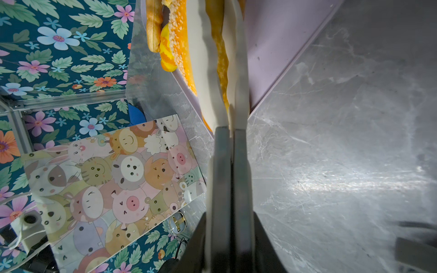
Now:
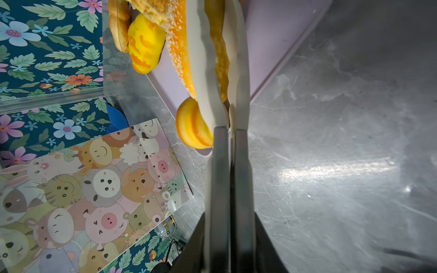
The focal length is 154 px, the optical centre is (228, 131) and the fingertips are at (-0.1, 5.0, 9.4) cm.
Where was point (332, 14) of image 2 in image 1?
[347, 7]
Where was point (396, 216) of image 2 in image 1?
[409, 187]
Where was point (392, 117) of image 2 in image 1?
[402, 93]
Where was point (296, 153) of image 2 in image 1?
[312, 135]
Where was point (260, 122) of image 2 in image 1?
[279, 108]
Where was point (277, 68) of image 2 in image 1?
[296, 57]
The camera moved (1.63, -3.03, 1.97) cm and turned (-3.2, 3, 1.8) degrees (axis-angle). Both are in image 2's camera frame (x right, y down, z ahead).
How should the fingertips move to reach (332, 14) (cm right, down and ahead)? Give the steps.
Match in image 1: (347, 7)
Lens distortion: small, but non-square pixels can throw off triangulation
Depth: about 10.7 cm
Right of the camera: about 7.2 cm
Down from the camera: about -7.7 cm
From the fingertips = (right, down, depth) - fingertips = (7.2, -7.7, 10.7) - (-0.1, 5.0, 9.4) = (7.3, -12.7, 1.3) cm
Is that point where the fingertips would close? no
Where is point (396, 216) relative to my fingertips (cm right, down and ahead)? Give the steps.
Match in image 1: (409, 187)
Lens distortion: small
With the camera's turn undone = (409, 187) rotated by (3.2, -3, -1.8) degrees = (390, 169)
Shift in y = 169 - 216 = -47 px
Pixels from centre = 169 - 131 = 38 px
Depth = (focal length * move down - pixels from centre * move ahead) / shift = (154 * (-3.03) - 38 * 1.97) / (-47) = (-466.62 - 74.86) / (-47) = -541.48 / (-47) = 11.5 cm
Right of the camera: about 12.6 cm
Down from the camera: about 6.0 cm
From the fingertips = (right, down, depth) - fingertips = (12.6, 6.0, 11.5) - (-0.1, 5.0, 9.4) = (12.7, 1.0, 2.1) cm
Is that point where the fingertips would close? no
